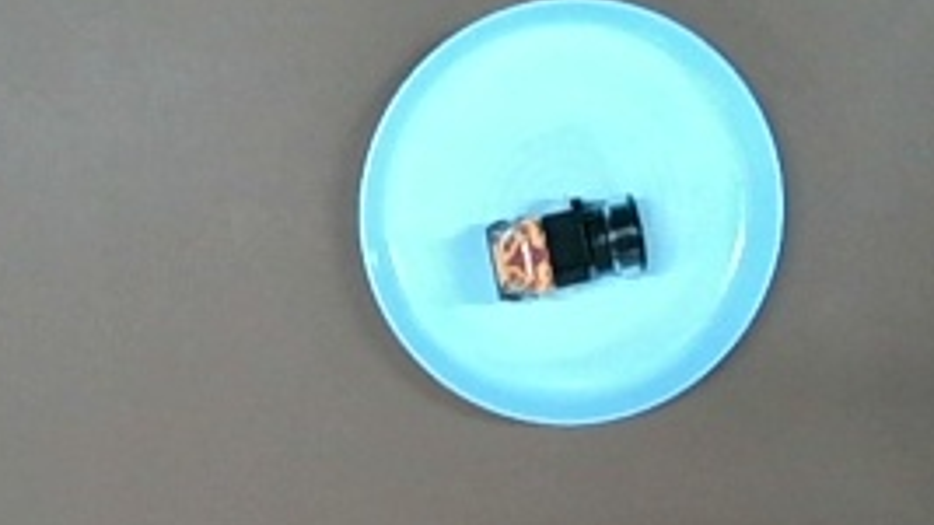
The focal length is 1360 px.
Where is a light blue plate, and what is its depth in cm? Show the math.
Position in the image: (557, 99)
Edge pixels: (362, 211), (781, 211)
Size in the image = 781 - 362 = 419 px
True size: about 18.6 cm
Depth = focal length * true size / size in the image = 1360 * 18.6 / 419 = 60.4 cm
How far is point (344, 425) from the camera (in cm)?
63.3
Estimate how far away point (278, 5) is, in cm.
60.0
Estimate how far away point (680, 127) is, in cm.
59.9
